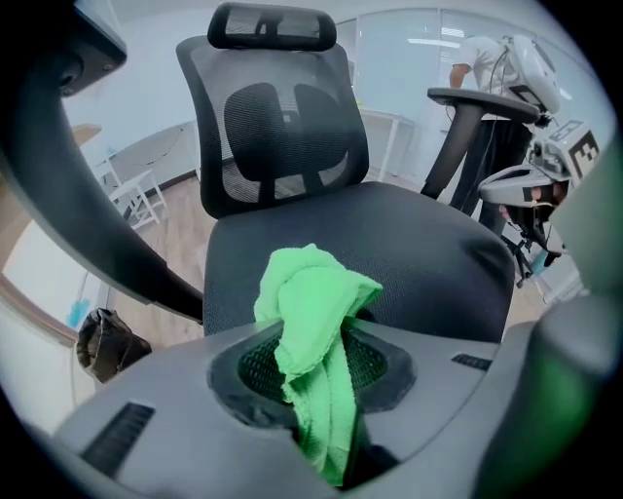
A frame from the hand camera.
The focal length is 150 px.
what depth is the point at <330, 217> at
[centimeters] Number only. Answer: 26.4
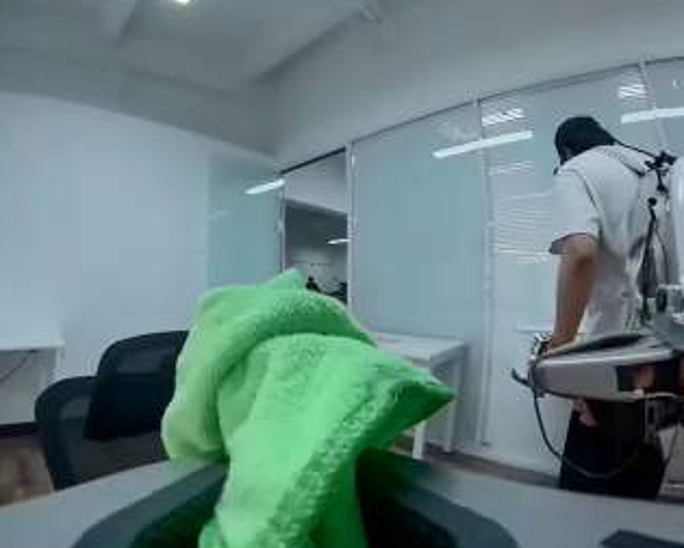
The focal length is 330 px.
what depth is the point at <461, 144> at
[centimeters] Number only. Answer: 239.8
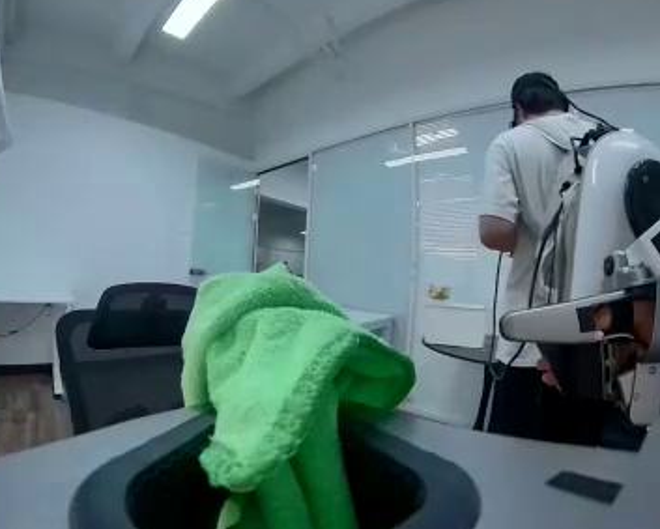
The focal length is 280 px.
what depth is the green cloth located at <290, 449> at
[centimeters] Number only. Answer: 7.5
